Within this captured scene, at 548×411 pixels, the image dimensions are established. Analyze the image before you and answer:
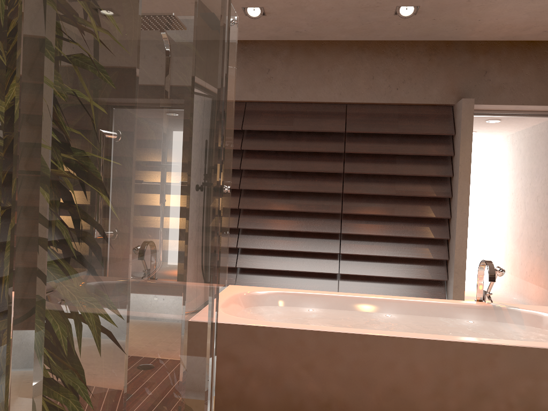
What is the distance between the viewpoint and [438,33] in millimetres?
3978

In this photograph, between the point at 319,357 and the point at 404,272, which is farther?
the point at 404,272

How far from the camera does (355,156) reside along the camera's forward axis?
14.7 ft

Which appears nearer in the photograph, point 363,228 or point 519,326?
point 519,326

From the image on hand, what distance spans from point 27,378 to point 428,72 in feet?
15.2

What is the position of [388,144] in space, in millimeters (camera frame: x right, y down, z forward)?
(1062, -570, 4412)

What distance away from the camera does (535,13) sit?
11.4 ft

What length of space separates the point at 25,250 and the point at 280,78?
4.52 m

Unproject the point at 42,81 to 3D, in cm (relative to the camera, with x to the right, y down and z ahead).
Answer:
(-11, -6, 22)

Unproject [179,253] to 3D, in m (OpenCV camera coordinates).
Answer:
(-0.08, 0.04, 0.41)

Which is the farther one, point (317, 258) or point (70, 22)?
point (317, 258)

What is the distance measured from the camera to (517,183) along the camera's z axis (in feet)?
15.0

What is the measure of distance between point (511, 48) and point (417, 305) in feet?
9.27

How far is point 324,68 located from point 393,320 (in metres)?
2.71

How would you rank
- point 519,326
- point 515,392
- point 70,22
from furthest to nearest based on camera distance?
1. point 519,326
2. point 515,392
3. point 70,22

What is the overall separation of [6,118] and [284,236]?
4.36m

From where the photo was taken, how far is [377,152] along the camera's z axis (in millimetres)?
4379

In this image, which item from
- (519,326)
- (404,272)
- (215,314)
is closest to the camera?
(215,314)

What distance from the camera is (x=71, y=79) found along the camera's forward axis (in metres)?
0.24

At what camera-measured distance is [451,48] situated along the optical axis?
436 centimetres

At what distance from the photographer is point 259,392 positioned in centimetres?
210

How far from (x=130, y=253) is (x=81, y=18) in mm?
146

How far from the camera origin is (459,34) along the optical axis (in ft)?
13.0
